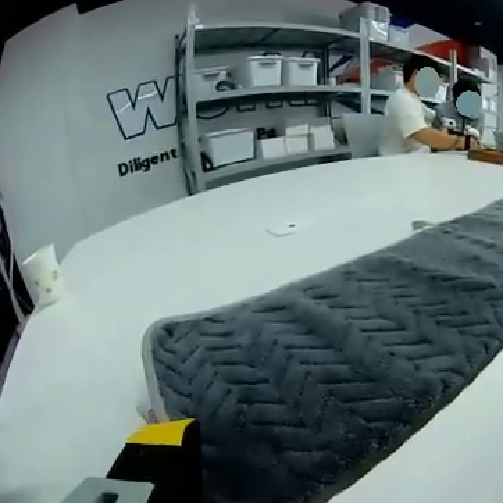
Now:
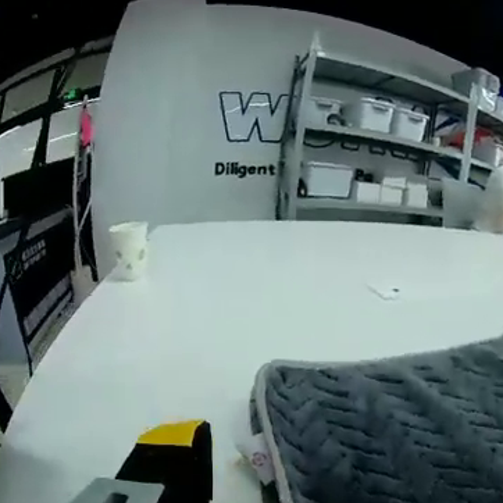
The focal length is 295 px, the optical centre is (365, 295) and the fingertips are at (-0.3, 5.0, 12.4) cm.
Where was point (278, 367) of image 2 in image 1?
[164, 325]
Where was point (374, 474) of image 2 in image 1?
[259, 404]
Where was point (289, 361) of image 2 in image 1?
[176, 317]
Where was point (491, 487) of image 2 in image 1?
[391, 395]
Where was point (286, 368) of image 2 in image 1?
[172, 324]
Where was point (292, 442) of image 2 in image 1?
[182, 392]
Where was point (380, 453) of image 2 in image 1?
[264, 382]
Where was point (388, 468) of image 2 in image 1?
[273, 396]
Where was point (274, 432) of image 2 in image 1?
[160, 386]
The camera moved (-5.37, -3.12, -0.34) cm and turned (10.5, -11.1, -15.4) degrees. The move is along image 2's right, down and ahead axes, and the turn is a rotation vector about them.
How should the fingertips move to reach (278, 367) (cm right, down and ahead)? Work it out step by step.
Same point in image 1: (164, 325)
Lens distortion: too large to triangulate
Depth ≈ 20.6 cm
Right of the camera ≈ -6.4 cm
Down from the camera ≈ 5.3 cm
From the fingertips = (right, down, depth) − fingertips = (-6.4, 5.3, 20.6) − (-0.3, 5.0, 12.4) = (-6.1, 0.3, 8.2) cm
Between the fingers? no
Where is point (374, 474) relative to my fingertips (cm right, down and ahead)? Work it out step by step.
Same point in image 1: (259, 404)
Lens distortion: too large to triangulate
Depth ≈ 15.1 cm
Right of the camera ≈ 0.5 cm
Down from the camera ≈ 10.5 cm
From the fingertips = (right, down, depth) − fingertips = (0.5, 10.5, 15.1) − (-0.3, 5.0, 12.4) = (0.8, 5.5, 2.7) cm
Between the fingers? no
